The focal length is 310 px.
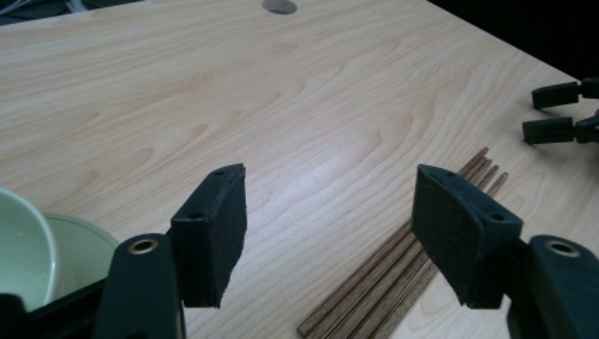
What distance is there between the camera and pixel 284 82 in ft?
1.07

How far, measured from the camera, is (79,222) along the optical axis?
198mm

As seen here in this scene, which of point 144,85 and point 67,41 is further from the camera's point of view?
point 67,41

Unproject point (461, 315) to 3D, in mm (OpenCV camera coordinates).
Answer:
(107, 96, 199)

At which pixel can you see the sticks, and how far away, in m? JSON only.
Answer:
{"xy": [394, 260], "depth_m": 0.214}

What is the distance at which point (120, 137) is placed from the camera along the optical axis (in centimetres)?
24.9

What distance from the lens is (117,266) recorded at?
6.1cm

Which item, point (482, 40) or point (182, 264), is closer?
point (182, 264)

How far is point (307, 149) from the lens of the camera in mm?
271

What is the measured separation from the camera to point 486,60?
1.383 ft

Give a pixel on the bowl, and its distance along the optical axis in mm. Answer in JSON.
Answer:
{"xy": [27, 247], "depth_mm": 152}

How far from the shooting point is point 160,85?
0.29 meters

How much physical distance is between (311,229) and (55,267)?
0.486ft

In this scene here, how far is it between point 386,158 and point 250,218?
0.13 metres

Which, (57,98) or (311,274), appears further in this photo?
(57,98)

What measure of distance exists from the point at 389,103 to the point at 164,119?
224 mm

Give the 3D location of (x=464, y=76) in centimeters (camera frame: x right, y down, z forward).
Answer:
(20.9, -11.6, 38.3)

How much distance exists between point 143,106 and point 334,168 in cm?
18.0

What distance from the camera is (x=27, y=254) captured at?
0.16m
